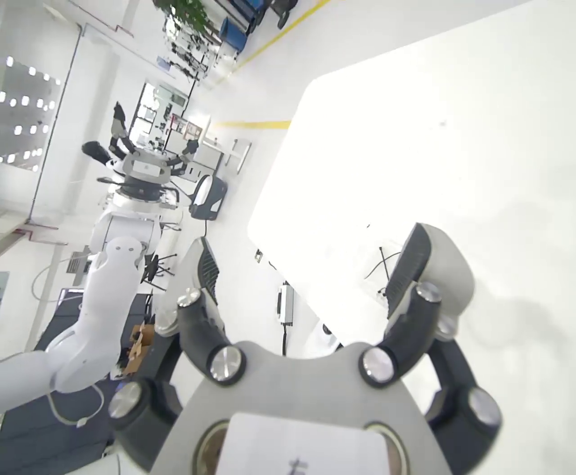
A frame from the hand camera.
Which of the two, the spot at 394,203 or the spot at 76,231, is further from the camera? -> The spot at 76,231
closer one? the spot at 311,418 / the spot at 299,293 -> The spot at 311,418
What distance separates the spot at 537,285 from the camera? No need to be exact. -> 8 inches
Estimate how far from the lens the spot at 540,197 is. No need to be exact. -> 9 inches
How far away does the spot at 316,75 sit from the point where this was shot? No need to be exact. -> 77 inches
What's the 3D distance the spot at 311,418 to the spot at 540,197? No need to be exact. -> 13 inches
